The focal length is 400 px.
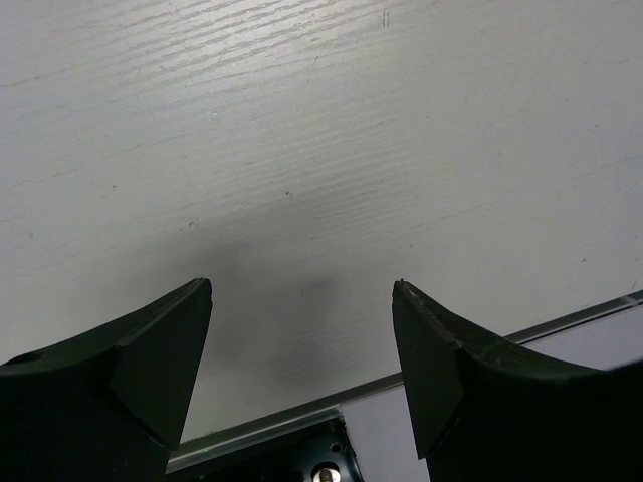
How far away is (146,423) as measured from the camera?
0.309ft

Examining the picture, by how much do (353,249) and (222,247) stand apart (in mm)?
73

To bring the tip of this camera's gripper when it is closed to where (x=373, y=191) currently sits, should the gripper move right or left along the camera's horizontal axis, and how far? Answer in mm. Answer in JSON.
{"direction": "right", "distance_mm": 38}

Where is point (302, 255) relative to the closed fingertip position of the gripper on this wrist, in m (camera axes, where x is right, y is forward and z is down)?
(-0.001, 0.074, -0.011)

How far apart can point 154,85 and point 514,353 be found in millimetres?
188

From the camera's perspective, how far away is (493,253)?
0.24 meters

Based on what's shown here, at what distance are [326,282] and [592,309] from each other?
7.29 inches

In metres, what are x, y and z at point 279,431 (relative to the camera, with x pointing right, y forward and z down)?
(-0.022, 0.256, 0.122)

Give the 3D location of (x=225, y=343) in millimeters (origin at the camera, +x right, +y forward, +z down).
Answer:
(-52, 234, 59)

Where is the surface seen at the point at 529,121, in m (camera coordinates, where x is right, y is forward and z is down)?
(0.121, 0.218, -0.069)

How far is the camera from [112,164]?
0.20 meters

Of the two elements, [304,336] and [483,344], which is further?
[304,336]

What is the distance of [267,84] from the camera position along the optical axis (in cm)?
19.4

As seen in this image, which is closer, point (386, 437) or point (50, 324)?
point (50, 324)

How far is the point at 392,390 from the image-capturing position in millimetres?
258

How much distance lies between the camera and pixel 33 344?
21.8 cm

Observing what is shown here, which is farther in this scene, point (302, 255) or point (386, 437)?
point (386, 437)

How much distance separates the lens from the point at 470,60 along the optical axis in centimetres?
20.4

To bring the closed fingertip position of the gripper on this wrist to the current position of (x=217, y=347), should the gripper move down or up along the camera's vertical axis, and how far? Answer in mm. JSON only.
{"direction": "down", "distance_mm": 44}

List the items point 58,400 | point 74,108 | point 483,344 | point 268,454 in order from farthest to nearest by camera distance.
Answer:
point 268,454
point 74,108
point 483,344
point 58,400

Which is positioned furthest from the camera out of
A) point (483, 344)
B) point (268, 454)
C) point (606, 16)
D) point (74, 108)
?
point (268, 454)

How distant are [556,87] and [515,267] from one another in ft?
0.35

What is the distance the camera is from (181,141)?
19.7cm

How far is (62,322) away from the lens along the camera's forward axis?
21.6 cm

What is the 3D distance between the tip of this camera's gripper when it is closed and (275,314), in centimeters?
8.8

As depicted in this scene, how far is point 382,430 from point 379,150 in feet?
0.61

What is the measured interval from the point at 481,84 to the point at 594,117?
73 millimetres
